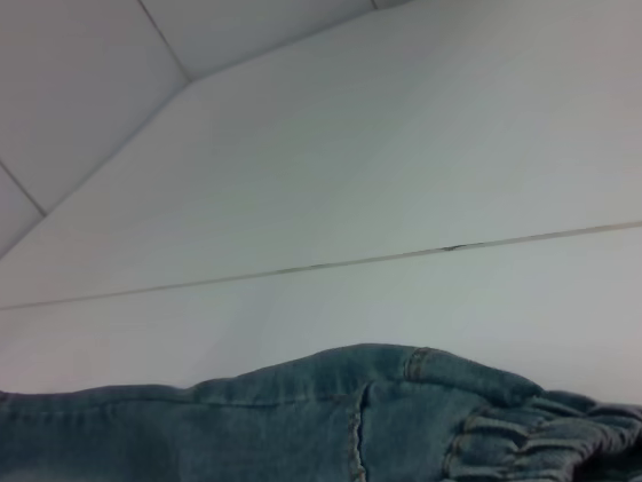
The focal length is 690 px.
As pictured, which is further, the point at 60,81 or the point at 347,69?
the point at 60,81

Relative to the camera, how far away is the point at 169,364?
50.4 cm

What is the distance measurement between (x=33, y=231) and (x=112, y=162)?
164 millimetres

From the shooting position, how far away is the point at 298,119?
804 millimetres

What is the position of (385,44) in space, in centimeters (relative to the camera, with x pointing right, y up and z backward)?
(8.0, 24.6, -87.1)

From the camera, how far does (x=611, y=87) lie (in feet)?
1.675

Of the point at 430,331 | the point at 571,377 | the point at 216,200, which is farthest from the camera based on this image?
the point at 216,200

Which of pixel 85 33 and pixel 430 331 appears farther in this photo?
pixel 85 33

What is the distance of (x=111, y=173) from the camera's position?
1.019 m

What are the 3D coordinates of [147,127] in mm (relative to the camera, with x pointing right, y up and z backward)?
(-279, 182, -1127)

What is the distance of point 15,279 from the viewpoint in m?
0.835

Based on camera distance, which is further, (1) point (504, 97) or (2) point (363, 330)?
(1) point (504, 97)

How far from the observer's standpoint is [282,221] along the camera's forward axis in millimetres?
607

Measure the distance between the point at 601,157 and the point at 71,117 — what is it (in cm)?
80.9

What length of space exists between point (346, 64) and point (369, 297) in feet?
1.663

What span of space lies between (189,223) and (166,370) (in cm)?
23.8

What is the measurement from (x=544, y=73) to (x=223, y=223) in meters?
0.317

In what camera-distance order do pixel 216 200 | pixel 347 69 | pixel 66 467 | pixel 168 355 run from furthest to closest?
pixel 347 69
pixel 216 200
pixel 168 355
pixel 66 467

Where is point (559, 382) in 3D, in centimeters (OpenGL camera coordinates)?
(11.0, -6.6, -31.9)

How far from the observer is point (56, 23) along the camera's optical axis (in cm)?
101.6

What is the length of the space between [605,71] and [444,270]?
9.05 inches

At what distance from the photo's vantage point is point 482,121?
56.9 centimetres

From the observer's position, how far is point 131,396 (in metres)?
0.455
